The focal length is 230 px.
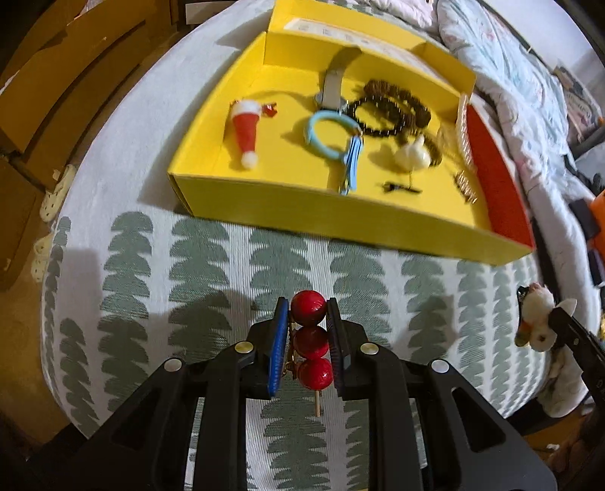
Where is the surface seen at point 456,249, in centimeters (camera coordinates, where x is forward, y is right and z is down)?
(17.5, 13.4, 0.2)

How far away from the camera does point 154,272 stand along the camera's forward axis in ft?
0.485

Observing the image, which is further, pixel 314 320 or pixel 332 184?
pixel 332 184

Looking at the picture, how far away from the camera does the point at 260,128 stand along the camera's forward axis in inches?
7.92

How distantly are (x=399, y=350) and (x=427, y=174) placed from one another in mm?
180

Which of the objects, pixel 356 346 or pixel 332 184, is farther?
pixel 332 184

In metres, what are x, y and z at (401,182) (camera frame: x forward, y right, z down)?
(0.205, 0.093, -0.061)

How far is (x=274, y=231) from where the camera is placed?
7.14 inches

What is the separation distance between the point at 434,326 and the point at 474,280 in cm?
7.0

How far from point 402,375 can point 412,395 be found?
0.042 feet

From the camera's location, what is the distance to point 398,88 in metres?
0.256

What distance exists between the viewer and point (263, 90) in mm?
225

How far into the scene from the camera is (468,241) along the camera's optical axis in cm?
16.1

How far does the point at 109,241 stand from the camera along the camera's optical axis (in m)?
0.144

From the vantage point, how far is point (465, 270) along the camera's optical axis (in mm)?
194

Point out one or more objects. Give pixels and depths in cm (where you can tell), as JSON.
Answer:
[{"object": "Santa hat clip", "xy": [245, 128], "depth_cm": 17.6}, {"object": "yellow box", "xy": [332, 212], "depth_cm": 14.5}, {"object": "blue hair tie", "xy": [330, 135]}, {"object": "white ornament", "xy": [411, 154], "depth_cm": 18.4}, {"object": "patterned bedspread", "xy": [211, 271], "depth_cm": 16.0}]

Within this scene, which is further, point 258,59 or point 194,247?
point 258,59

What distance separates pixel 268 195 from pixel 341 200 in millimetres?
42
